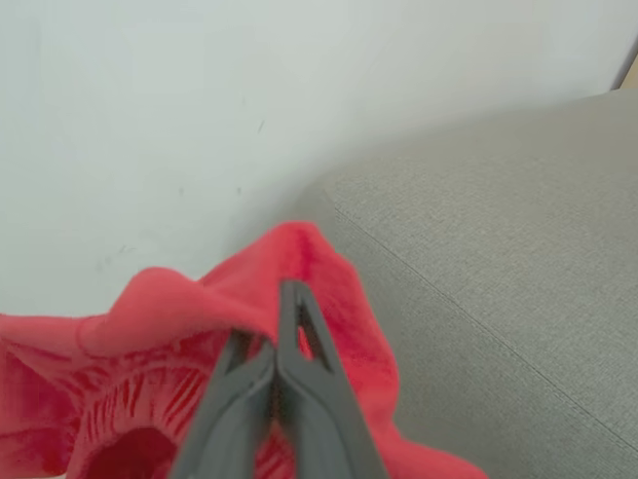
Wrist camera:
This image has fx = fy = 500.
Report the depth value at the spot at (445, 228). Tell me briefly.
Approximately 58.4 cm.
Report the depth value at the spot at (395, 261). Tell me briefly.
Approximately 56.4 cm.
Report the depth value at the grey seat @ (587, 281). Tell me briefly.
Approximately 53.4 cm.
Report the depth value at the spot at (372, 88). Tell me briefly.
Approximately 82.1 cm.
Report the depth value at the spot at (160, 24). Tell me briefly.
Approximately 52.6 cm.
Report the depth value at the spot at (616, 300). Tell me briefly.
Approximately 51.7 cm.
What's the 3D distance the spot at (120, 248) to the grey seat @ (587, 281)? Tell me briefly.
Around 54.6 cm, point to point.
